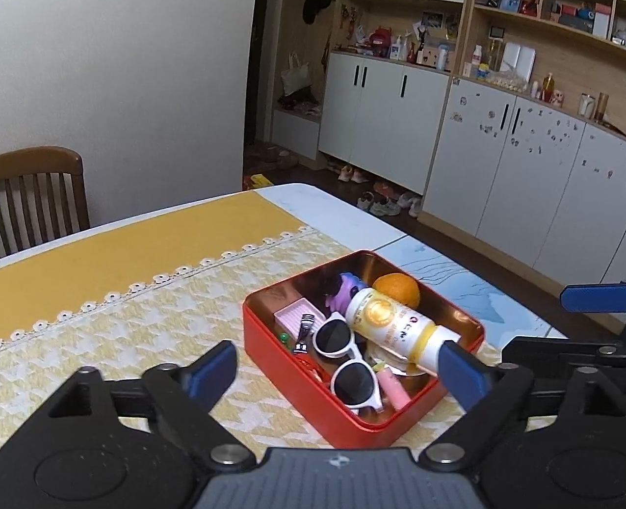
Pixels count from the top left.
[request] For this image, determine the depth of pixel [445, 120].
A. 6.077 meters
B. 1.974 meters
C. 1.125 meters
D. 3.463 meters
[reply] B
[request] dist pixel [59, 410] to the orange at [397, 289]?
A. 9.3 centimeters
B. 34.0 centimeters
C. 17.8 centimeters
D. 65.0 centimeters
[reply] B
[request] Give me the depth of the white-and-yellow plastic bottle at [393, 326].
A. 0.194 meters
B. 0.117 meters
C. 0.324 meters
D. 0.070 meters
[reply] C
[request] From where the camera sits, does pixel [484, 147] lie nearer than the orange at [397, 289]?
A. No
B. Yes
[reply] A
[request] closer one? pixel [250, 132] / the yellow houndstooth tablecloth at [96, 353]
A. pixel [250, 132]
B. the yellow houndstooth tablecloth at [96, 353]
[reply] B
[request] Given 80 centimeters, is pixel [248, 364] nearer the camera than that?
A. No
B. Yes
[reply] B
